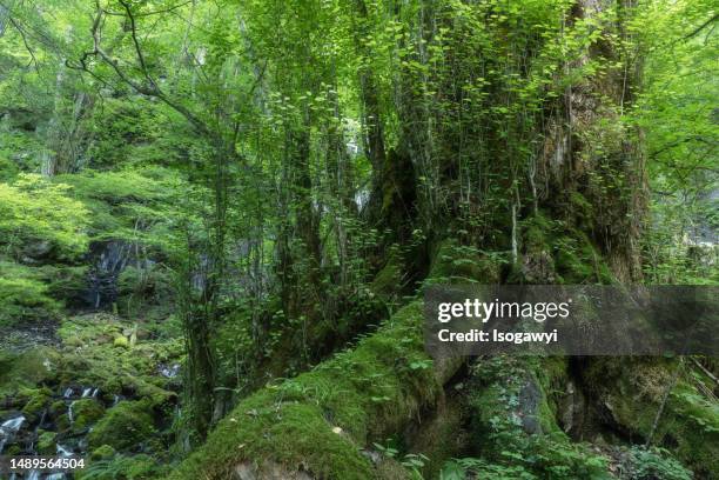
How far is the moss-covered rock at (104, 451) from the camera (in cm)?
766.0
